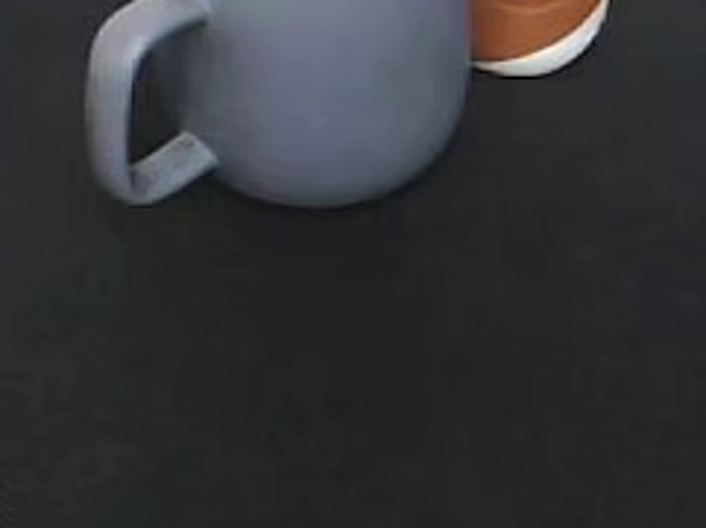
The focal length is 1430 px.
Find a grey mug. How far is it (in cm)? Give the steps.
Location: (306, 30)
Endpoints: (115, 16), (467, 16)
Apparent size = 467 − 115 = 352 px
Real size ≈ 9.0 cm
Distance = focal length × real size ÷ apparent size = 1430 × 9.0 ÷ 352 = 36.6 cm
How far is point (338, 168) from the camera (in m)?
0.374
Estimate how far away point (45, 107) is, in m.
0.411
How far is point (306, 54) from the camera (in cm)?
35.0
